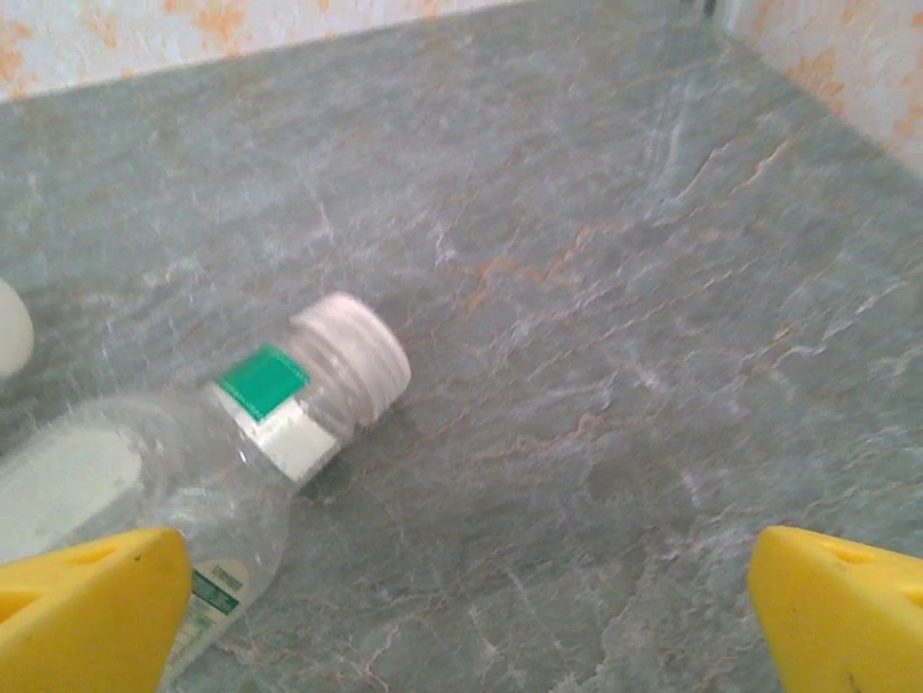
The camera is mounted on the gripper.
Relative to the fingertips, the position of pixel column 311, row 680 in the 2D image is lower.
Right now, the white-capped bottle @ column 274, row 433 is 7.8 centimeters from the gripper tips.
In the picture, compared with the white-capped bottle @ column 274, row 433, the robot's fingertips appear lower.
